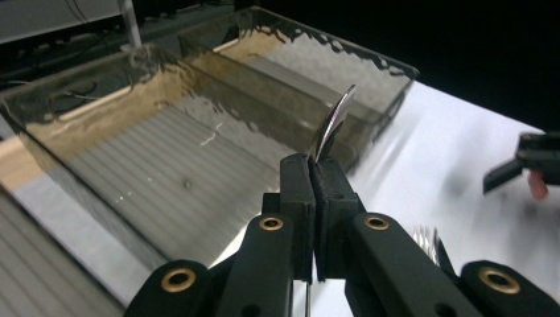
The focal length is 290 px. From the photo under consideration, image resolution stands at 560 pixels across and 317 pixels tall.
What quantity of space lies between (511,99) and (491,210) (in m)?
0.423

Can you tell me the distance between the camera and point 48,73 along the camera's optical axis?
57.57 inches

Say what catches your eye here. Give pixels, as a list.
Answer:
- metal blade (337, 122)

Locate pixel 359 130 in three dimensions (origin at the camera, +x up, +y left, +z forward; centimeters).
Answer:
(2.7, -7.5, 27.0)

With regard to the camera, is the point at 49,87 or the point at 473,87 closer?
the point at 49,87

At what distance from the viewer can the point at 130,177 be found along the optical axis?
0.279m

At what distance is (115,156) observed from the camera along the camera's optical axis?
0.295 meters

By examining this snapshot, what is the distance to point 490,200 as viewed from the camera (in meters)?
0.321

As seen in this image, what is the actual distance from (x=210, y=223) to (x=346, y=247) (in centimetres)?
19.9

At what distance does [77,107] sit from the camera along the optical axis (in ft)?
0.932

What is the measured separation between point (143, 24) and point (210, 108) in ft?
6.967

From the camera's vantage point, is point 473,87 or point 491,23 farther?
point 473,87

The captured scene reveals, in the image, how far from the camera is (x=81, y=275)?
0.690 feet

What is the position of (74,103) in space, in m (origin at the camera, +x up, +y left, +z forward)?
(0.054, 0.202, 0.280)

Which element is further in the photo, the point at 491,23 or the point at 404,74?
the point at 491,23

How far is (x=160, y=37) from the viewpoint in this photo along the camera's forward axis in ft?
6.291

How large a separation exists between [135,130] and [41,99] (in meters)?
0.088

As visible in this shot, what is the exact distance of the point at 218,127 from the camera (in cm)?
33.4
